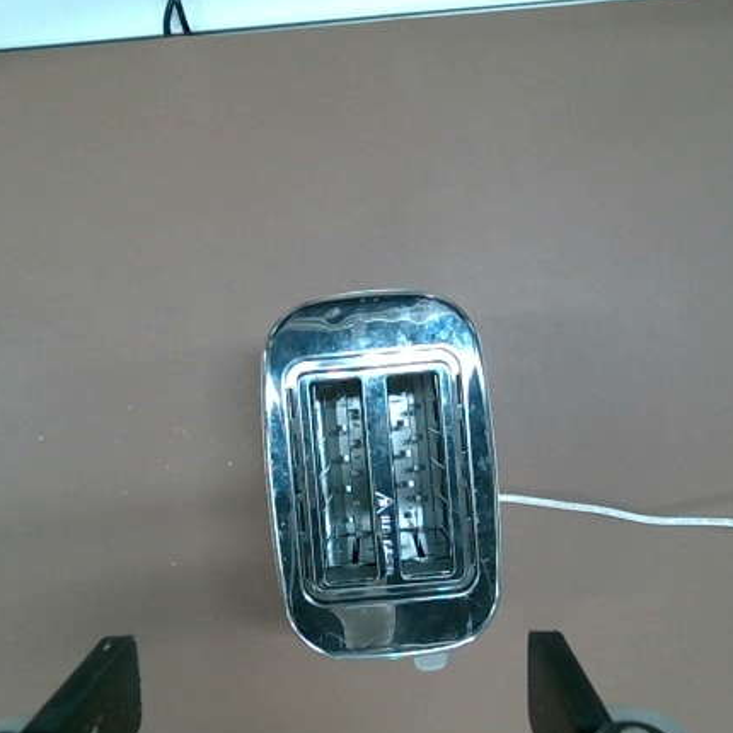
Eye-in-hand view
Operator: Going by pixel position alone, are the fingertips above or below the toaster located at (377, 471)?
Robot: below
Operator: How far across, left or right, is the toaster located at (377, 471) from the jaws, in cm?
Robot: 1.4 cm to the right
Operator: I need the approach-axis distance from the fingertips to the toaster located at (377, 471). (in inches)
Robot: ~11.2 in
